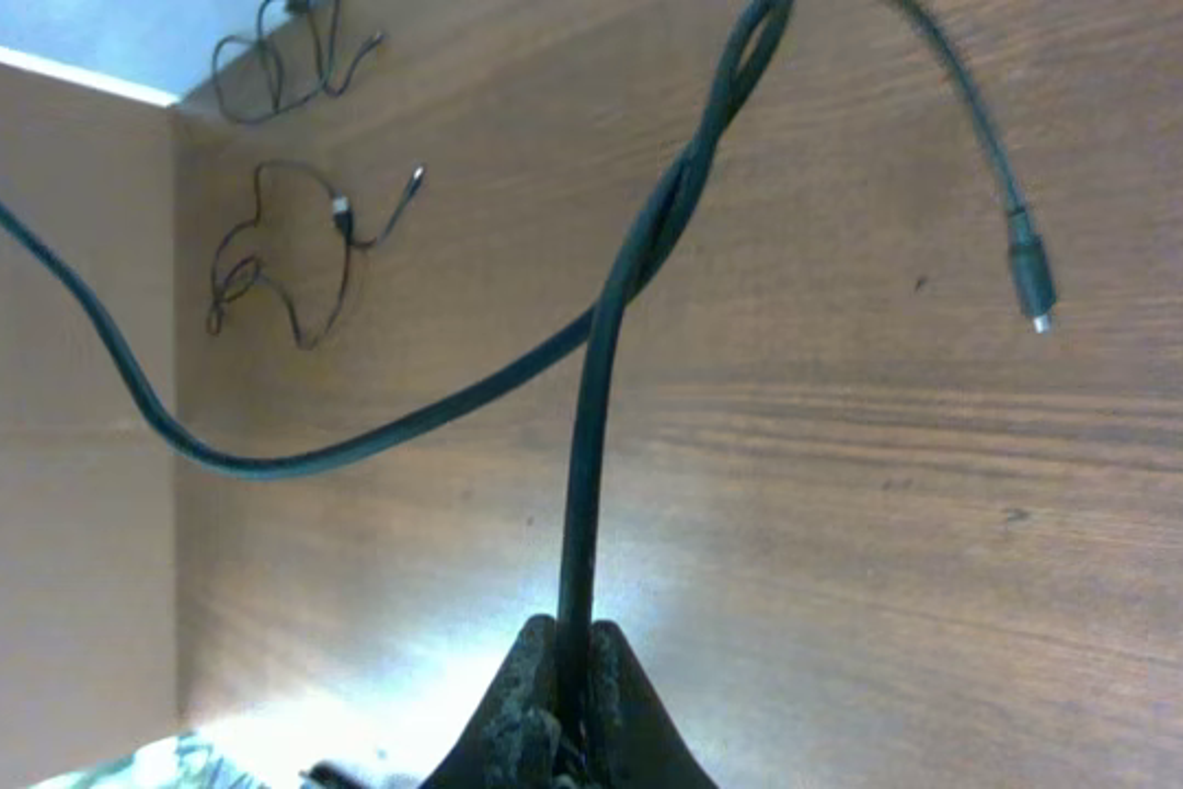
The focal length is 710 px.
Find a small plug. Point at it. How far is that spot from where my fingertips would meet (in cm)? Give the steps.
Where the fingertips would meet: at (579, 655), depth ≈ 9.5 cm
Small plug: at (1032, 277), depth ≈ 29.8 cm
Ahead = object depth − fingertip depth = 29.8 − 9.5 = 20.3 cm
Right of the fingertips ≈ 19.1 cm
Down from the fingertips ≈ -8.4 cm
Distance = √(ahead² + right² + down²) = √(20.3² + 19.1² + (-8.4)²) = 29.1 cm
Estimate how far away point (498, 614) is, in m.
0.52
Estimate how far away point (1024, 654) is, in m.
0.30
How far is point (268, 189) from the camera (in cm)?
74.9
